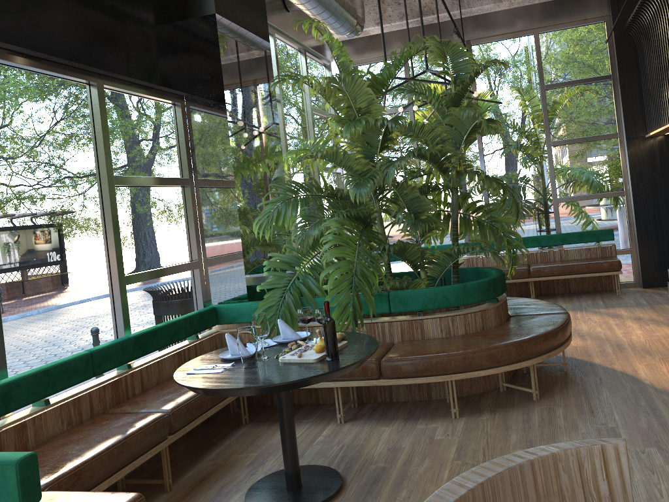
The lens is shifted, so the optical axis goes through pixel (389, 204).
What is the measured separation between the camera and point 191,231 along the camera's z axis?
16.1ft

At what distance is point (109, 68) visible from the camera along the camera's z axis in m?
3.97

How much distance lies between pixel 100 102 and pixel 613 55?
21.8ft

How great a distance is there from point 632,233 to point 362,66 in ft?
15.2

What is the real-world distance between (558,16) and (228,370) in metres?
7.02

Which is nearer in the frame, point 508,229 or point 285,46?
point 508,229

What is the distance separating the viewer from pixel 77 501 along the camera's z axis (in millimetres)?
2311

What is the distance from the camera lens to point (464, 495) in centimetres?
75

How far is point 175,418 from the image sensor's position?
338 centimetres

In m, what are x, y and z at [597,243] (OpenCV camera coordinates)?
(2.94, 0.55, 8.21)

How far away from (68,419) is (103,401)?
27cm

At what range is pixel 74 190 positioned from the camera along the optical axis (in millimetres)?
3741

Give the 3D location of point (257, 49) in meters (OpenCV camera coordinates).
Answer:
(-1.27, -1.49, 5.56)

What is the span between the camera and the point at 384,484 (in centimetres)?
315

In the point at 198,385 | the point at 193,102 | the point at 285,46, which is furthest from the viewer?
the point at 285,46

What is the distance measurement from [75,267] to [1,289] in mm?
535

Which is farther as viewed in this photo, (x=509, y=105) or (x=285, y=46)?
(x=509, y=105)

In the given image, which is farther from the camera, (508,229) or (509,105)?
(509,105)

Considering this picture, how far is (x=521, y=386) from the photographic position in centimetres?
427

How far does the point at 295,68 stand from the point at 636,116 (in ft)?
15.1

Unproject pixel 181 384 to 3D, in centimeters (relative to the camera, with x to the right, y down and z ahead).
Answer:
(-101, 88, 283)

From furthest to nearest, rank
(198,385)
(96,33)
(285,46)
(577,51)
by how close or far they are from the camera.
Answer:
(577,51) → (285,46) → (96,33) → (198,385)

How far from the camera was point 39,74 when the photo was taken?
357 centimetres
